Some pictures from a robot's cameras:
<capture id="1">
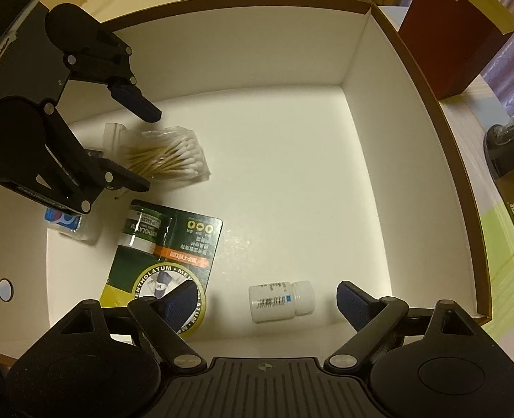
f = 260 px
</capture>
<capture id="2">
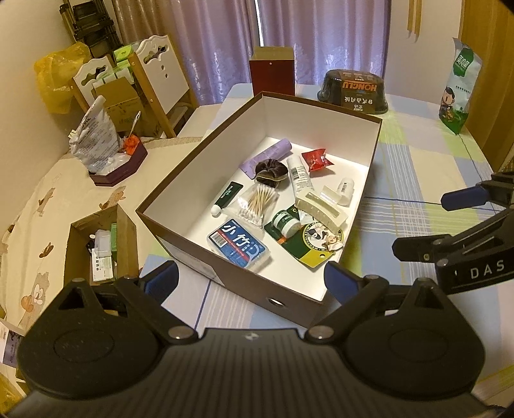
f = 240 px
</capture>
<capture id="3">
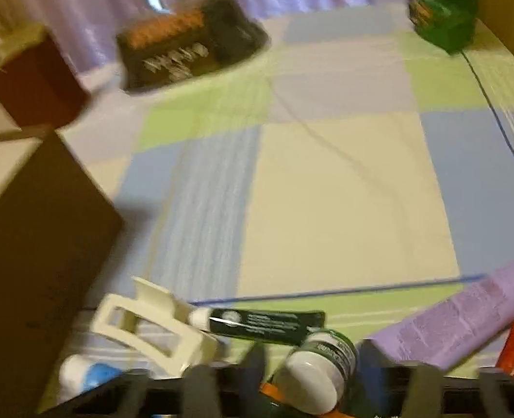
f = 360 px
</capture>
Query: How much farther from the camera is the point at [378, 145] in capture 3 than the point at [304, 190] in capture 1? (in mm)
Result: 55
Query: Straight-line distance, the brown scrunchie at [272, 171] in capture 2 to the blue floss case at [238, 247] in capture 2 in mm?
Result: 150
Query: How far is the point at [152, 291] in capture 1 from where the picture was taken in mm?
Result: 202
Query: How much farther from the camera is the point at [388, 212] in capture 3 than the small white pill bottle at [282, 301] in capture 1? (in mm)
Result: 65
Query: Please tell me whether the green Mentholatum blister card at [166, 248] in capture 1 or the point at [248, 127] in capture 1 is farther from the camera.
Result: point at [248, 127] in capture 1
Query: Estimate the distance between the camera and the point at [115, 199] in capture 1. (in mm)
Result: 228
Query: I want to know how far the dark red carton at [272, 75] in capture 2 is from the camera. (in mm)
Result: 526
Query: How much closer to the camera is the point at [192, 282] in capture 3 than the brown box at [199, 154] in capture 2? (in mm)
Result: 104
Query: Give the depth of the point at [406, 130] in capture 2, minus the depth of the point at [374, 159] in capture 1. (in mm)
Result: 293
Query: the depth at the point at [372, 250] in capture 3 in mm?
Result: 230
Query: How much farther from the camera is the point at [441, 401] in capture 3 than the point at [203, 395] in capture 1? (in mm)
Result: 23
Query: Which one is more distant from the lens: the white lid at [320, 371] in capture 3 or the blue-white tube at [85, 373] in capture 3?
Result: blue-white tube
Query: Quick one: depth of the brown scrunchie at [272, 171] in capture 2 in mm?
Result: 410
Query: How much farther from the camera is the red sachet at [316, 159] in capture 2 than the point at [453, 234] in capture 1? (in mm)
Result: 312
